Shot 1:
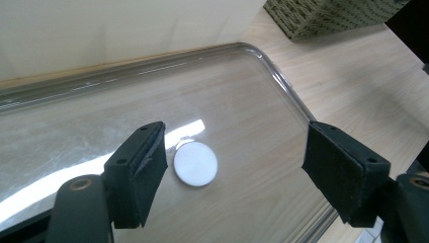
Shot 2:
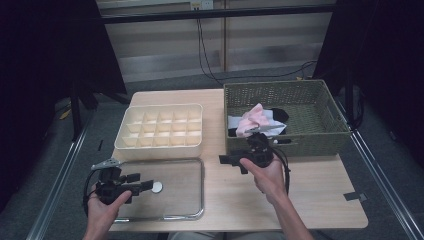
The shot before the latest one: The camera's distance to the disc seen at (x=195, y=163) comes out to 17.1 cm.
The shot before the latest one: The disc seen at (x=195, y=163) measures 3.4 cm across.
